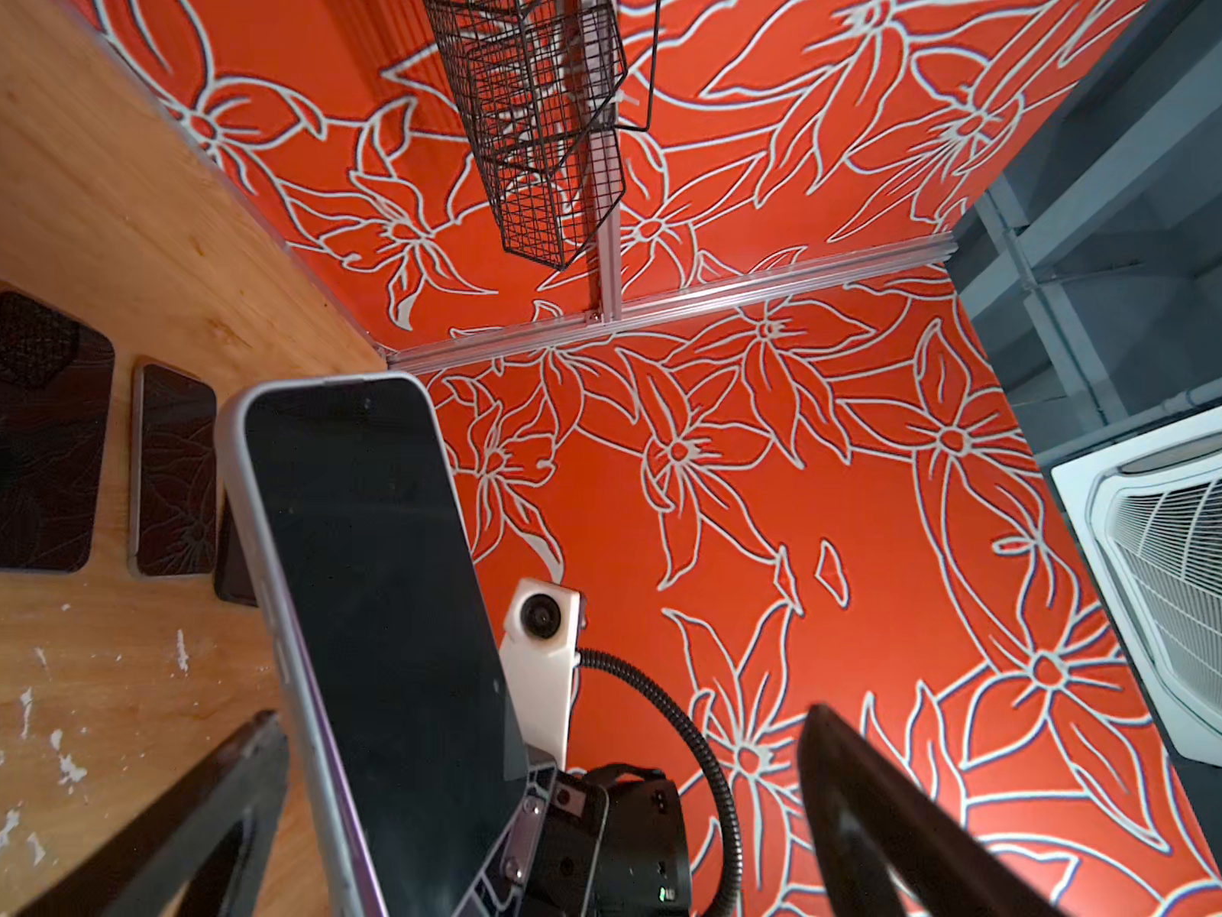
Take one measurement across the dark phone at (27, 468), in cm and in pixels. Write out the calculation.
True size ≈ 14.6 cm
Edges: (7, 570), (58, 311)
Apparent size = √((58 − 7)² + (570 − 311)²) = 264 px
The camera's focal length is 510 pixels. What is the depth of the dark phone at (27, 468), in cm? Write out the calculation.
Depth = focal length × true size / apparent size = 510 × 14.6 / 264 = 28.2 cm
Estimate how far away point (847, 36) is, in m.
0.503
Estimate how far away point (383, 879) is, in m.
0.128
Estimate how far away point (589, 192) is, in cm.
62.2
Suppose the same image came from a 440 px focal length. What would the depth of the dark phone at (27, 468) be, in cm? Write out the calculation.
Depth = focal length × true size / apparent size = 440 × 14.6 / 264 = 24.3 cm
